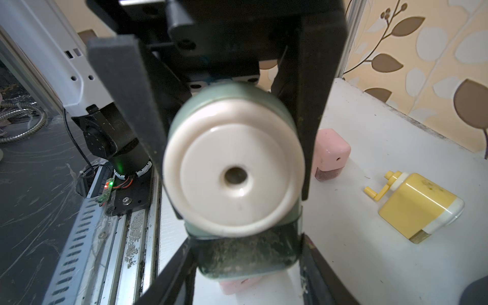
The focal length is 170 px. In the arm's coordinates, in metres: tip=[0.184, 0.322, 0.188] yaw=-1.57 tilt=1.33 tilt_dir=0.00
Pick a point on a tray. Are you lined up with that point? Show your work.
Tray: pixel (277, 266)
Where the gripper would land, going straight down: (249, 247)
Offset right in the picture: about 0.016 m
Offset up in the picture: about -0.006 m
Picture right, in the arm's axes = (cos(yaw), sin(yaw)) = (cos(-1.57), sin(-1.57)) = (0.001, -1.000)
Picture up, in the arm's axes = (-sin(yaw), cos(yaw)) = (1.000, 0.001)
Move = offset right * picture right + offset up * picture up = 0.016 * (0.001, -1.000) + (-0.006) * (1.000, 0.001) = (-0.006, -0.016) m
Goal = tip + move = (0.184, 0.322) + (-0.006, -0.016) = (0.178, 0.306) m
Distance to move = sqrt((-0.006)^2 + (-0.016)^2) = 0.017 m
Lined up (within 0.02 m)? 0.017 < 0.02, so yes
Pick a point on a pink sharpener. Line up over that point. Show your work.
Pink sharpener: pixel (329, 153)
Where the gripper would land, going straight down: (249, 247)
Offset right in the picture: about 0.143 m
Offset up in the picture: about 0.191 m
Picture right, in the arm's axes = (cos(yaw), sin(yaw)) = (cos(-1.57), sin(-1.57)) = (0.001, -1.000)
Picture up, in the arm's axes = (-sin(yaw), cos(yaw)) = (1.000, 0.001)
Move = offset right * picture right + offset up * picture up = 0.143 * (0.001, -1.000) + 0.191 * (1.000, 0.001) = (0.191, -0.143) m
Goal = tip + move = (0.184, 0.322) + (0.191, -0.143) = (0.375, 0.179) m
Distance to move = sqrt(0.191^2 + (-0.143)^2) = 0.239 m
Already lined up (within 0.02 m)? 0.239 >= 0.02, so no
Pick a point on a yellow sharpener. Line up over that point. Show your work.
Yellow sharpener: pixel (420, 206)
Where the gripper would land, going straight down: (249, 247)
Offset right in the picture: about 0.241 m
Offset up in the picture: about 0.097 m
Picture right, in the arm's axes = (cos(yaw), sin(yaw)) = (cos(-1.57), sin(-1.57)) = (0.001, -1.000)
Picture up, in the arm's axes = (-sin(yaw), cos(yaw)) = (1.000, 0.001)
Move = offset right * picture right + offset up * picture up = 0.241 * (0.001, -1.000) + 0.097 * (1.000, 0.001) = (0.097, -0.241) m
Goal = tip + move = (0.184, 0.322) + (0.097, -0.241) = (0.281, 0.081) m
Distance to move = sqrt(0.097^2 + (-0.241)^2) = 0.260 m
Already lined up (within 0.02 m)? 0.260 >= 0.02, so no
